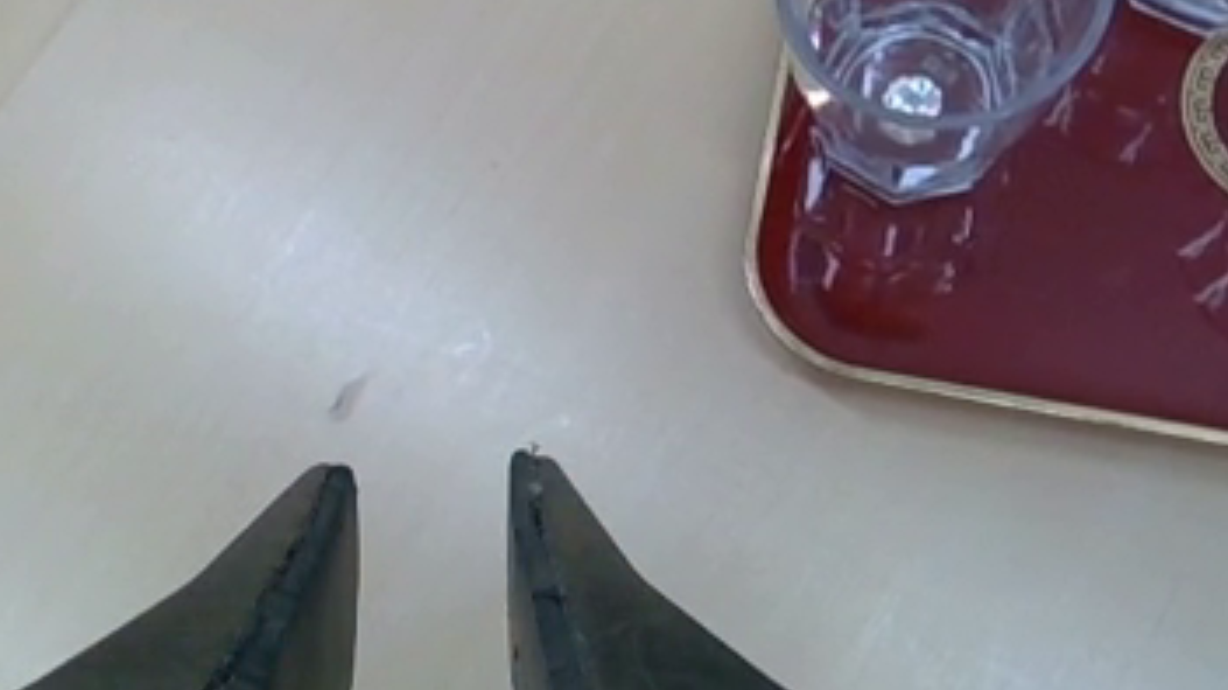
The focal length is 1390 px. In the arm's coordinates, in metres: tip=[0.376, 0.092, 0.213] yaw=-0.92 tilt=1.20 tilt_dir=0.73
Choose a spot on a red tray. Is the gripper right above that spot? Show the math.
Red tray: pixel (1145, 271)
Where the gripper would land: (614, 642)
Error right in the image ≈ 0.125 m
Error up in the image ≈ 0.078 m
Image right, in the arm's axes = (cos(yaw), sin(yaw)) = (cos(-0.92), sin(-0.92)) = (0.606, -0.796)
Image up, in the arm's axes = (-sin(yaw), cos(yaw)) = (0.796, 0.606)
Move = error right * image right + error up * image up = 0.125 * (0.606, -0.796) + 0.078 * (0.796, 0.606) = (0.138, -0.052) m
New position = tip + move = (0.376, 0.092) + (0.138, -0.052) = (0.514, 0.040) m
Distance to move = sqrt(0.138^2 + (-0.052)^2) = 0.147 m
Lined up (within 0.02 m)? 0.147 >= 0.02, so no
